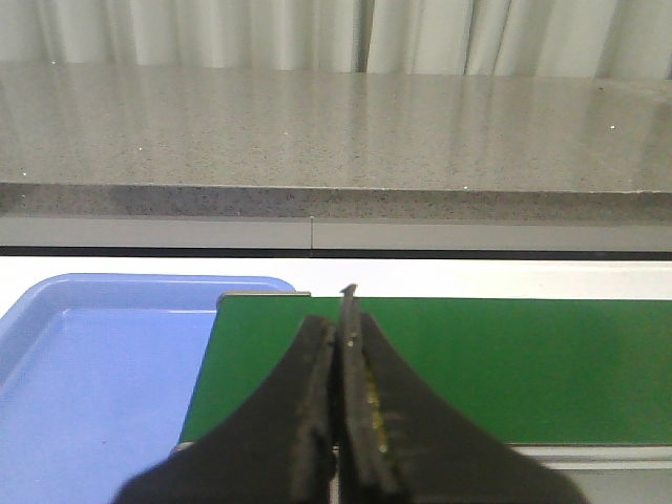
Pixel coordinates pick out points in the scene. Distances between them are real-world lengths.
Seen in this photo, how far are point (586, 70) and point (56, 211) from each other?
106.0 centimetres

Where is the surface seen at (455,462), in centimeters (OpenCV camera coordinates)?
(1.4, 2.8, 6.2)

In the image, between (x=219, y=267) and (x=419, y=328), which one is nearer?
(x=419, y=328)

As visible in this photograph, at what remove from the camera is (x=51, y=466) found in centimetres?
36.6

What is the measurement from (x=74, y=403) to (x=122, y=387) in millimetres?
37

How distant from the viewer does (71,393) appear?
1.401 ft

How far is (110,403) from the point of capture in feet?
1.370

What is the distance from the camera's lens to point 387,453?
0.065 metres

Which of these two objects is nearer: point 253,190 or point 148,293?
point 148,293

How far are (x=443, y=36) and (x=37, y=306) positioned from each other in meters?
0.900

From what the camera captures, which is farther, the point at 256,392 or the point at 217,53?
the point at 217,53

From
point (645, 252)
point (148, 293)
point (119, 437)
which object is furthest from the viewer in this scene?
point (645, 252)

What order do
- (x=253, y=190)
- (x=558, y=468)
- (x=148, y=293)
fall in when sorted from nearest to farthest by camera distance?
(x=558, y=468)
(x=148, y=293)
(x=253, y=190)

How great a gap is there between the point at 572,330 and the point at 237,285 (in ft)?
1.015

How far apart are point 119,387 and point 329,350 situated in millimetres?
392

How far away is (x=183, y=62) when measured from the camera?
1.124 meters

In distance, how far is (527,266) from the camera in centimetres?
61.7

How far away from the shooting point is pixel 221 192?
580 millimetres

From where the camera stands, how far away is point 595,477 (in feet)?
1.095

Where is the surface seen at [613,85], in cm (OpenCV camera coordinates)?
(56.5, -29.2, 106.1)

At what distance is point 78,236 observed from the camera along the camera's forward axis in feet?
1.995

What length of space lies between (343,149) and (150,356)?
0.365 meters

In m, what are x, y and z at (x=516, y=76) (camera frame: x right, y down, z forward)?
(0.390, -0.332, 1.128)
